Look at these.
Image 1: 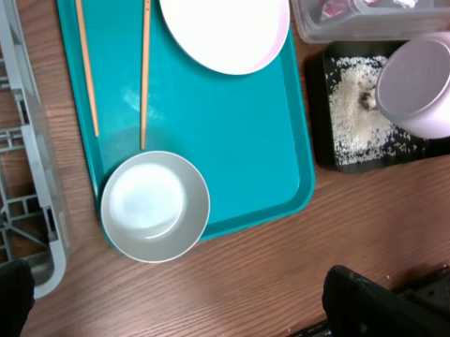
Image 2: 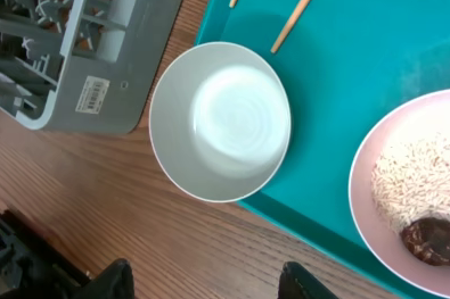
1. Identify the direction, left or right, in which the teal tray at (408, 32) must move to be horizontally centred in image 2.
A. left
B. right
A
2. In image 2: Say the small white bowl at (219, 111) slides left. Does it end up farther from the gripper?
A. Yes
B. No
B
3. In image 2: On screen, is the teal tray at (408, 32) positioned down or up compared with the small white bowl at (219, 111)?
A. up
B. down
A
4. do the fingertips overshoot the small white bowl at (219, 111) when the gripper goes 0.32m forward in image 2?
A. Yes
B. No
A
